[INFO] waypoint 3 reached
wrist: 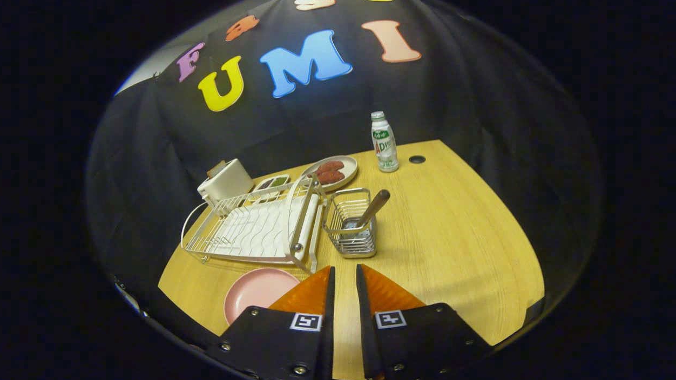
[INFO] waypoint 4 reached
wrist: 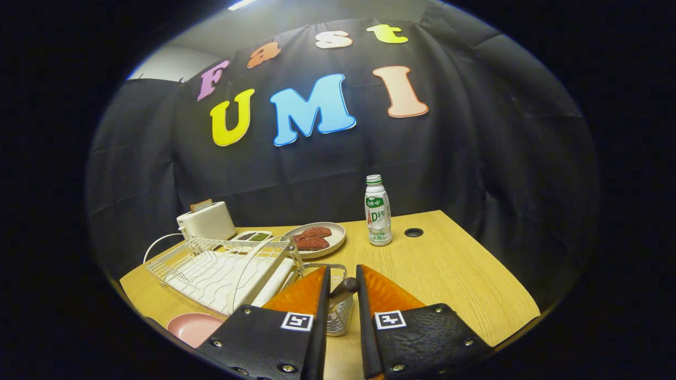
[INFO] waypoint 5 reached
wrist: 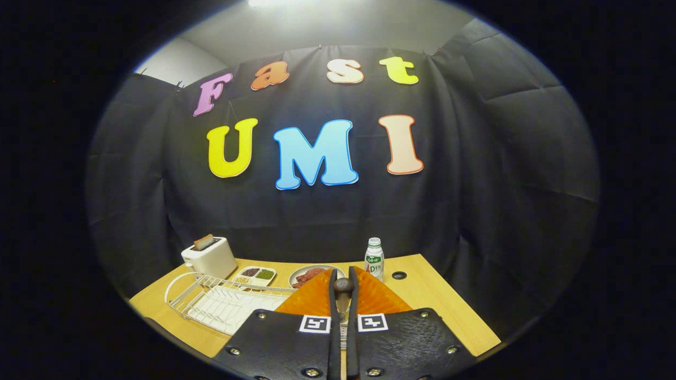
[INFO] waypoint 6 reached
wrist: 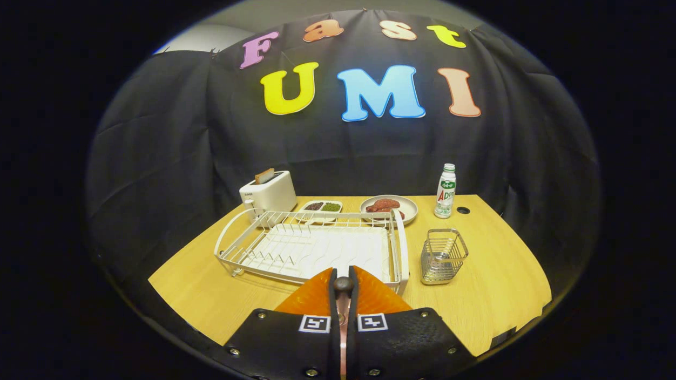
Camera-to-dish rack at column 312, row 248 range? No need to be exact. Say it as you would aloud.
four hundred thirty-five millimetres
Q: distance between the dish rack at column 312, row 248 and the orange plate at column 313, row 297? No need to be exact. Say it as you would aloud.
three hundred sixty-six millimetres
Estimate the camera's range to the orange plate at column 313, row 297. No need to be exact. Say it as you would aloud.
eighty-eight millimetres
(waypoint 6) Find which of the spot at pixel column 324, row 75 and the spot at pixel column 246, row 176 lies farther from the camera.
the spot at pixel column 246, row 176
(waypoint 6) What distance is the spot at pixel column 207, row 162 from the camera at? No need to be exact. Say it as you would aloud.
seven hundred ninety-seven millimetres
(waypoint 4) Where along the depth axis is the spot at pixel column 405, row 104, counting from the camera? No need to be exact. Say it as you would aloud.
five hundred sixty millimetres
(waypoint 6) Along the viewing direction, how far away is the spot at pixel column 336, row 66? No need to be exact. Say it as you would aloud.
six hundred four millimetres
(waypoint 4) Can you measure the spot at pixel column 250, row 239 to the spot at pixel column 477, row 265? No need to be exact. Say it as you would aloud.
six hundred sixty-five millimetres
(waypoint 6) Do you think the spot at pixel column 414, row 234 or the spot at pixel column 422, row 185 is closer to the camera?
the spot at pixel column 414, row 234
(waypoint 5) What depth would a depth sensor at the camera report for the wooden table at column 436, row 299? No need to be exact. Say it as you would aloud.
three hundred fifty-four millimetres
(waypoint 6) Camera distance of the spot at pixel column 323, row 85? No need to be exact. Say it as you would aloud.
six hundred forty-nine millimetres
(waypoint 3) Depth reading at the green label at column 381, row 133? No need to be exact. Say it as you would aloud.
four hundred thirty-three millimetres
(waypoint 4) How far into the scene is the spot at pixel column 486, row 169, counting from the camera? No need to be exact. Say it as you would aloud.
five hundred twenty-three millimetres
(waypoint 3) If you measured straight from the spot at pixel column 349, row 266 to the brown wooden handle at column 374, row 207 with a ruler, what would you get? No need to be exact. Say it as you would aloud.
one hundred fifty-one millimetres
